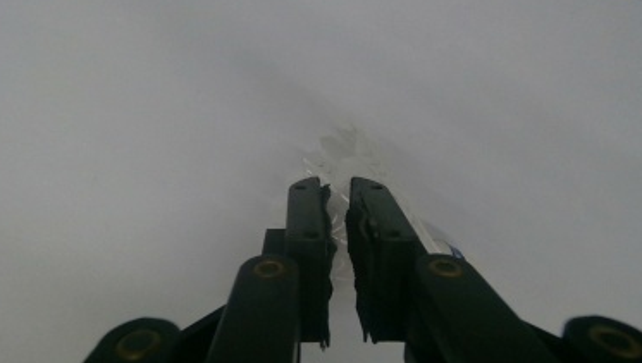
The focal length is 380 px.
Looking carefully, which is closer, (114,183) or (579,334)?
(579,334)

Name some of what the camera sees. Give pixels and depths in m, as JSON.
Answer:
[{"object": "shuttlecock", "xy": [339, 150], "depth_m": 0.158}]

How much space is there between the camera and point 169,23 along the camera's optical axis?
6.01 inches

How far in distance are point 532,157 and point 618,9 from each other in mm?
94

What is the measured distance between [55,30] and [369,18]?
5.14 inches

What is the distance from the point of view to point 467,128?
6.71 inches

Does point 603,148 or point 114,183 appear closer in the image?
point 114,183

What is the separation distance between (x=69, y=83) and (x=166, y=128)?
4.1cm

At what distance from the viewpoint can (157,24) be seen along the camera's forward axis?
5.98 inches

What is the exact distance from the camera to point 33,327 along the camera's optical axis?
130 mm

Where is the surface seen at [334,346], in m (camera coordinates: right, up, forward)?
(0.005, -0.066, 0.148)

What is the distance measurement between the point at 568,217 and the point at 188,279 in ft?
0.55

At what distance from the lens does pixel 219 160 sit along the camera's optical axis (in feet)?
0.49

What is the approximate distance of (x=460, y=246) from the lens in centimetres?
16.2

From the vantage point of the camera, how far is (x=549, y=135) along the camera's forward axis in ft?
0.58

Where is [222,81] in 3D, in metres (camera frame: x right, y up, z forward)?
(-0.041, 0.041, 0.154)

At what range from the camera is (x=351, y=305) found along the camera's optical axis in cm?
14.8

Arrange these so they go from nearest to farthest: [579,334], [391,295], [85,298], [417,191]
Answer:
1. [579,334]
2. [391,295]
3. [85,298]
4. [417,191]
